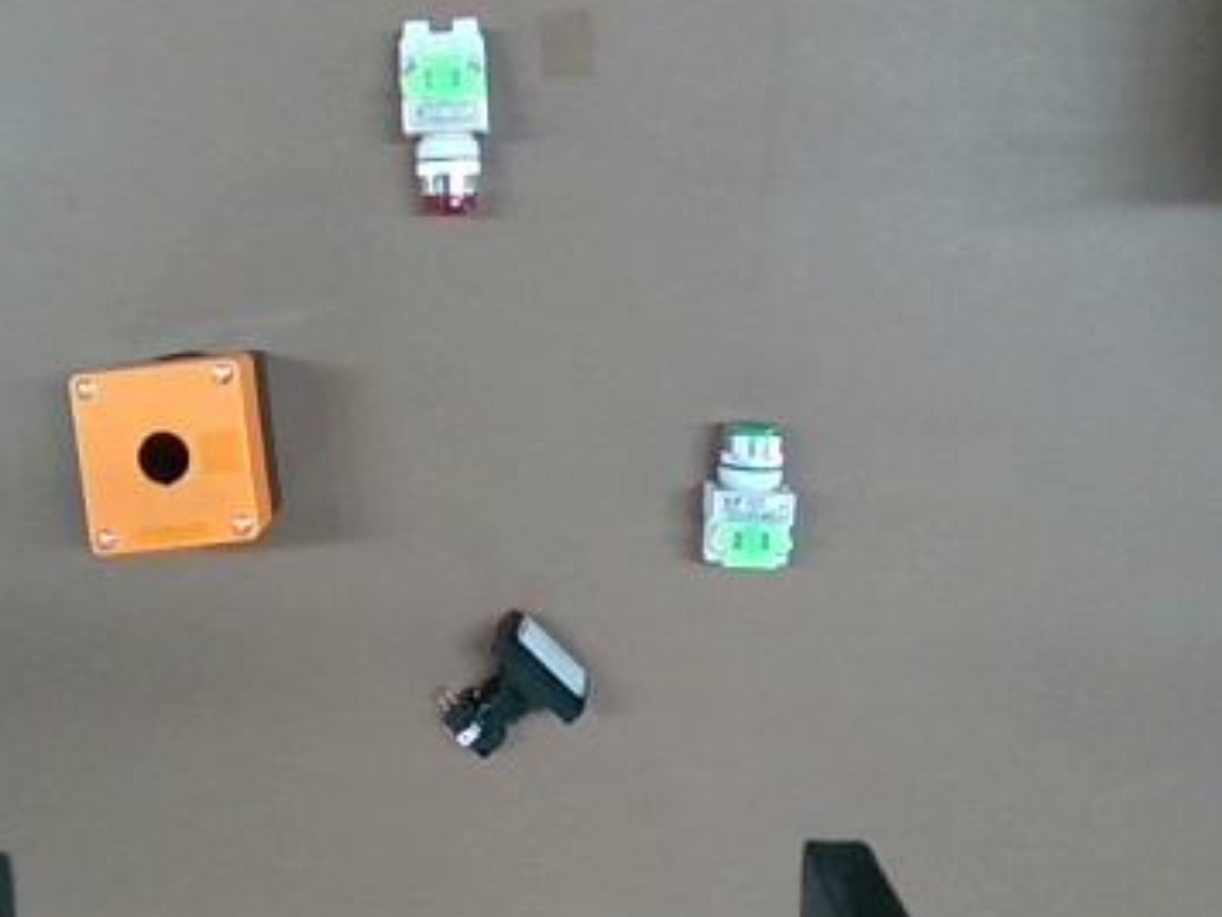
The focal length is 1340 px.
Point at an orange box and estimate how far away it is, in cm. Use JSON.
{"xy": [173, 431], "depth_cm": 55.2}
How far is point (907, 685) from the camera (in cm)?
62.7
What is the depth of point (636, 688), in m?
0.627
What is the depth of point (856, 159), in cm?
60.6
